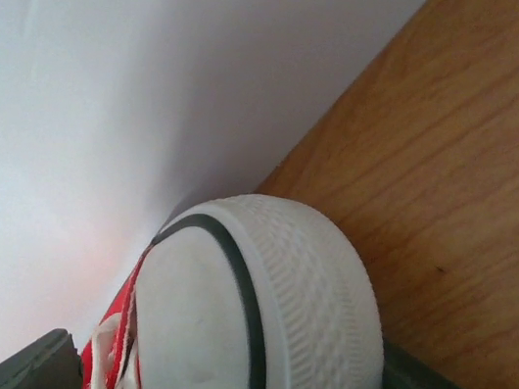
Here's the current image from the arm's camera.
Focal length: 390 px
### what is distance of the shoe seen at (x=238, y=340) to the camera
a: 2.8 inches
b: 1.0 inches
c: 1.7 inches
a

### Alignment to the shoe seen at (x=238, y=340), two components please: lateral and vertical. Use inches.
right by 0.2 inches, up by 0.8 inches

